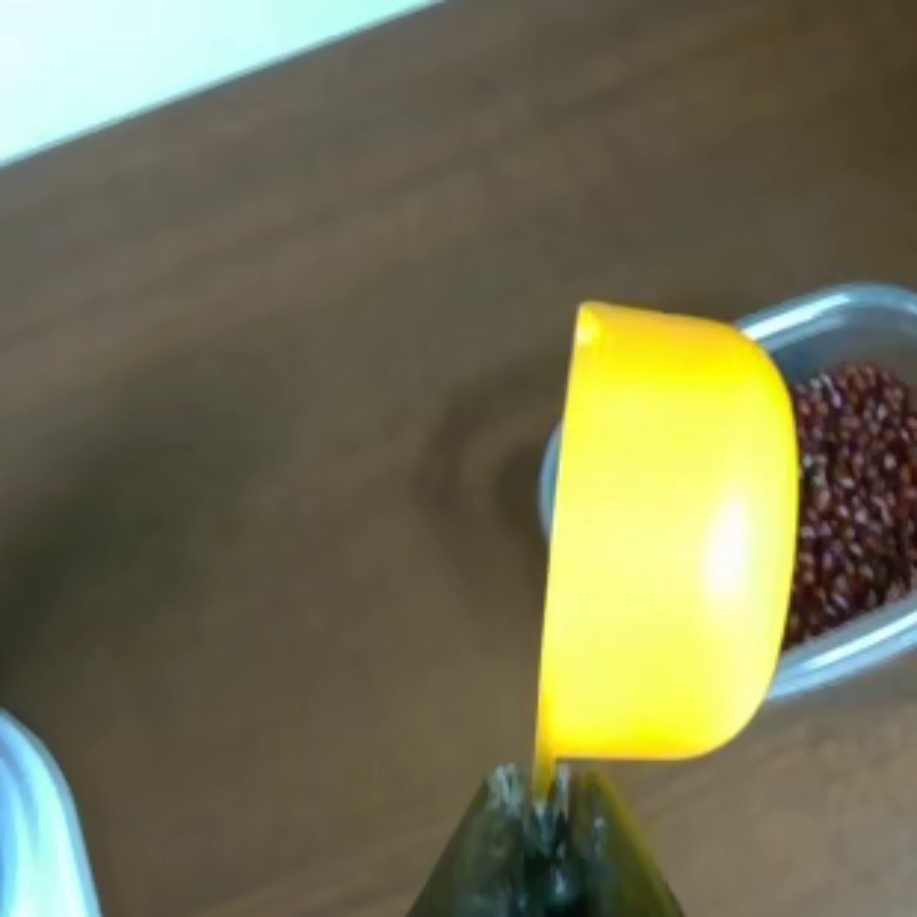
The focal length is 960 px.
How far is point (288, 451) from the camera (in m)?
0.41
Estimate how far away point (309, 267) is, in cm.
45.3
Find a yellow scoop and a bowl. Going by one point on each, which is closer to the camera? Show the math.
Yellow scoop: at (675, 483), depth ≈ 9.3 cm
Bowl: at (859, 320), depth ≈ 34.2 cm
Compare the depths: 9.3 < 34.2
Closer to the camera: yellow scoop
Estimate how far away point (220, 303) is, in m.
0.45
